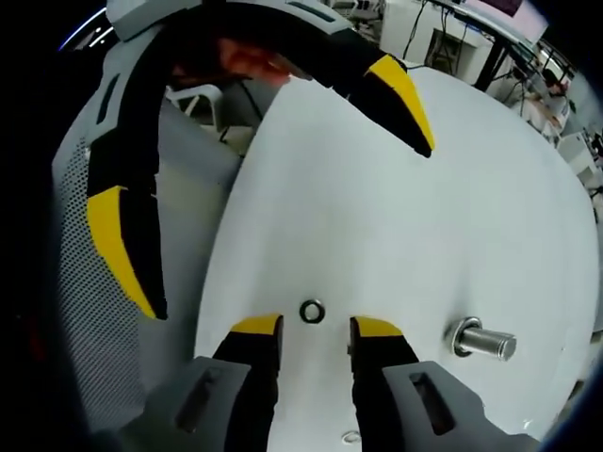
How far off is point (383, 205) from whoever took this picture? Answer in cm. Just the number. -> 15.9
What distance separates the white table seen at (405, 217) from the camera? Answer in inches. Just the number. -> 6.1
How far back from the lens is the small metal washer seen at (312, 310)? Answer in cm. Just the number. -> 14.2
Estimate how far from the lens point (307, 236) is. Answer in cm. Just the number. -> 15.8
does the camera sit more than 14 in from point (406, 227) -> No
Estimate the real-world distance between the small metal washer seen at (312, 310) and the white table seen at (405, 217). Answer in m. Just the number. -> 0.107
